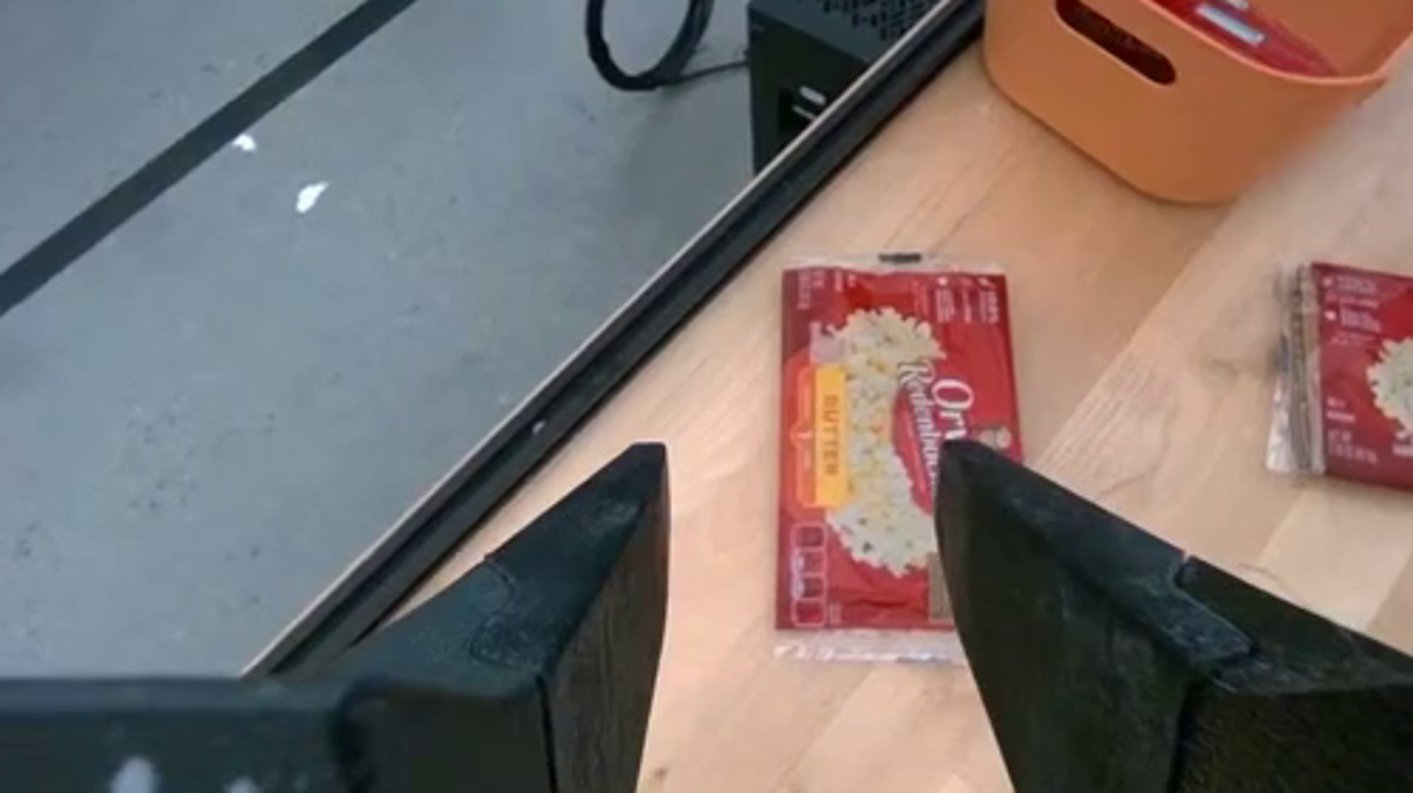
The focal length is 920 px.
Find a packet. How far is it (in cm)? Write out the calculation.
Pixel: (901, 380)
Edges: (895, 659), (904, 257)
Span in the image = sqrt((904 - 895)^2 + (659 - 257)^2) = 402 px
True span: about 17.5 cm
Distance = focal length * true span / span in the image = 920 * 17.5 / 402 = 40.0 cm
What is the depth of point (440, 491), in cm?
38.3
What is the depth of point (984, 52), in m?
0.491
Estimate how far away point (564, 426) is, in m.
0.400
